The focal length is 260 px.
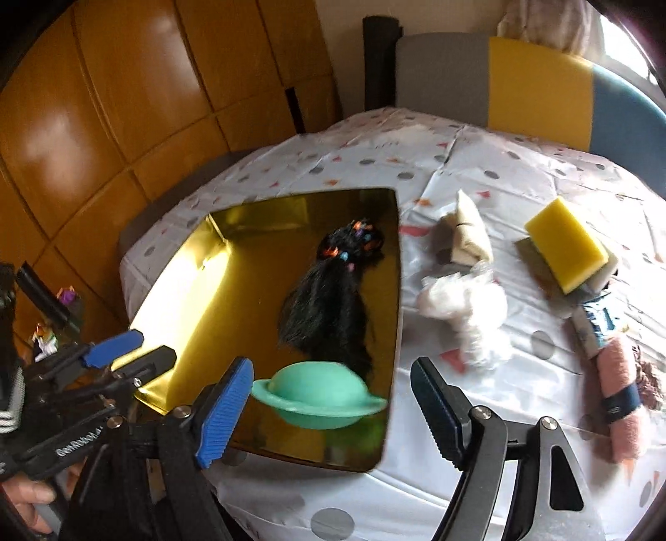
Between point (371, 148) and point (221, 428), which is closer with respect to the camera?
point (221, 428)

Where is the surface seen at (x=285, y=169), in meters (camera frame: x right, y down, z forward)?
(-0.099, -0.263, 0.505)

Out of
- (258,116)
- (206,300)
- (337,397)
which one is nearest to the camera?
(337,397)

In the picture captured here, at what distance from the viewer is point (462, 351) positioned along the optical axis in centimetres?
18.2

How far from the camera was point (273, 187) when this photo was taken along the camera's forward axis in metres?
0.449

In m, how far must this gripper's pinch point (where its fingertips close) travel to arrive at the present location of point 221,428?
0.068

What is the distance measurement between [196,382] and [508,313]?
309 millimetres

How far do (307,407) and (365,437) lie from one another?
7.1 centimetres

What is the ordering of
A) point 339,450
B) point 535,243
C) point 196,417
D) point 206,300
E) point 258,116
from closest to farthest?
point 196,417, point 339,450, point 535,243, point 206,300, point 258,116

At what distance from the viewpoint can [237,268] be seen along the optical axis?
316 millimetres

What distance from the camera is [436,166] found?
38.6cm

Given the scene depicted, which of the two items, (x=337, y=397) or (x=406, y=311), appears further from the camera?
(x=406, y=311)

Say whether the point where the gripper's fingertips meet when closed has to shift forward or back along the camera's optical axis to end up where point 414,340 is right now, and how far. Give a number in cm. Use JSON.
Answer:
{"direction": "forward", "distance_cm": 7.4}

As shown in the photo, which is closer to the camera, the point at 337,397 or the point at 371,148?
the point at 337,397

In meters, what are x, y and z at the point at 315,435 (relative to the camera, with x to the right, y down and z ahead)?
(-0.011, 0.108, 0.170)

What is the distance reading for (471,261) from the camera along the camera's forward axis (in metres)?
0.227

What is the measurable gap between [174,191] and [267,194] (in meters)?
0.492

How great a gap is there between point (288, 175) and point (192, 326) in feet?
1.149

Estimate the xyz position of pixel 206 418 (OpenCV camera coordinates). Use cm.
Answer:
(-4.1, 4.2, 6.9)

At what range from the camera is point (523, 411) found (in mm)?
142

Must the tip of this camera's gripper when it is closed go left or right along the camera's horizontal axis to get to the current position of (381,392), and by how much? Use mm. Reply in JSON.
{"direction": "right", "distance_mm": 36}

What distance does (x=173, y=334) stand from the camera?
26.6 cm

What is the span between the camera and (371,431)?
0.162m

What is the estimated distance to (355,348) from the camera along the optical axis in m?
0.183

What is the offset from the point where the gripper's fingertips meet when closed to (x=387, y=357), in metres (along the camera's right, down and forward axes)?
(0.043, 0.016, 0.064)

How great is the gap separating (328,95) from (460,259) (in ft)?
4.412

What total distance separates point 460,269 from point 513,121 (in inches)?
29.59
